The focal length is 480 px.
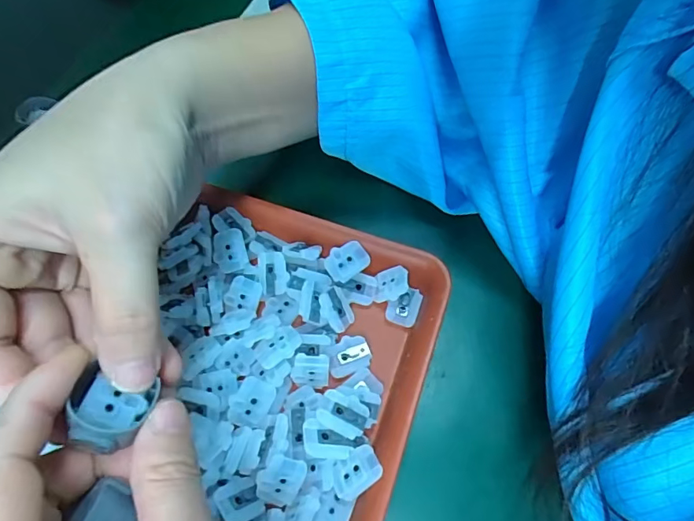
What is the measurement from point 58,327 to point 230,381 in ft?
0.247

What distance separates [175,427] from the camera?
0.485 ft

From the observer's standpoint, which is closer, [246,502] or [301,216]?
[246,502]

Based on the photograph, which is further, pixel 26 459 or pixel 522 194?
pixel 522 194

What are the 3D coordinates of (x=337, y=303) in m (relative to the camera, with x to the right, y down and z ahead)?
(-0.005, 0.021, 0.233)

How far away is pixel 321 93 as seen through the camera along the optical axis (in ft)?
0.723

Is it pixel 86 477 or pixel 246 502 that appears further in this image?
pixel 246 502

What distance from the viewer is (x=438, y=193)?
262 millimetres

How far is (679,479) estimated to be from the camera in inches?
6.49

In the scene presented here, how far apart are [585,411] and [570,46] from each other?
0.155 m

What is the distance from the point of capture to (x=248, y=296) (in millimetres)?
237

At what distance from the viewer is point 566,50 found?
211mm

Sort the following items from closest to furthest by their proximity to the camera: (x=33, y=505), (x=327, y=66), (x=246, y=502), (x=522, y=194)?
(x=33, y=505) → (x=246, y=502) → (x=327, y=66) → (x=522, y=194)

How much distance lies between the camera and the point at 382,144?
247mm

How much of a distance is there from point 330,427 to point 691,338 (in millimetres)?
136

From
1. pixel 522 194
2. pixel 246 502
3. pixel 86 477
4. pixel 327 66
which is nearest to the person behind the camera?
pixel 86 477

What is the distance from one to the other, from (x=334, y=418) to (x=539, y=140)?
166mm

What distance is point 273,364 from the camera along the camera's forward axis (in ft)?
0.706

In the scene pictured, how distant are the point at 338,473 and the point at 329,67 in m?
0.177

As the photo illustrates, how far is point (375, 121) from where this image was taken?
0.235 meters

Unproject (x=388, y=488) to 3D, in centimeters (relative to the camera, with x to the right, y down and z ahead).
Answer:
(1.7, 9.1, 19.1)

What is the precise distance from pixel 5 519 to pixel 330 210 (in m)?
0.210

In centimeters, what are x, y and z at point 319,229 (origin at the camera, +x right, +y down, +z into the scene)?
(-1.5, -1.7, 25.4)
